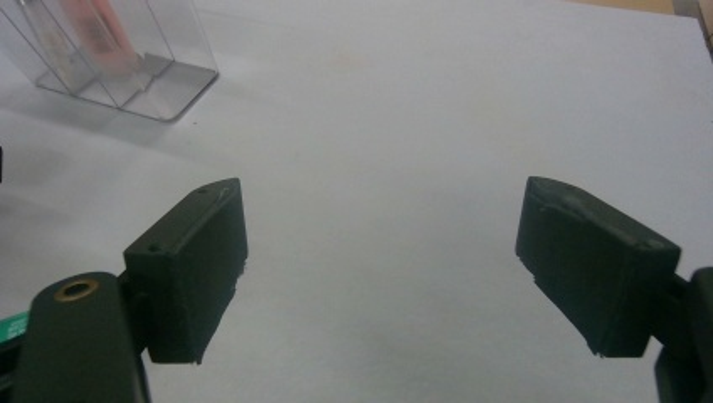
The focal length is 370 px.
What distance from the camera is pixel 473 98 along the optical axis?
241mm

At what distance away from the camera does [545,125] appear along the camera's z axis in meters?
0.224

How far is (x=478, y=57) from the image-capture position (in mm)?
267

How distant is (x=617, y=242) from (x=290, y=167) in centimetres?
17.1

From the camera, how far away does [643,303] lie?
0.067 m

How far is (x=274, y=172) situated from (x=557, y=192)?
15.7 cm

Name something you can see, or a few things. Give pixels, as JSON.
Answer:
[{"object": "clear three-compartment holder", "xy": [110, 59]}]

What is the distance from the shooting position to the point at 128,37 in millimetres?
195

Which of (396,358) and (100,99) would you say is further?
(100,99)

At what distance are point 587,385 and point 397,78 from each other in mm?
205

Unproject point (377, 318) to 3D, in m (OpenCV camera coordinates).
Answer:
(0.009, 0.051, 0.160)

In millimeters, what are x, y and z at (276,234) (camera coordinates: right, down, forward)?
(-40, 17, 186)

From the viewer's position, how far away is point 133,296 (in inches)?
2.69

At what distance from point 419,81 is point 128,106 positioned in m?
0.195

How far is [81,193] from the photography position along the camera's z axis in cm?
20.5

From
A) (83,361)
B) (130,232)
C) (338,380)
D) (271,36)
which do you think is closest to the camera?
(83,361)

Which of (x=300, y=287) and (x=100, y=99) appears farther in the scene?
(x=100, y=99)

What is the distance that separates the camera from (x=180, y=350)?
0.072 metres
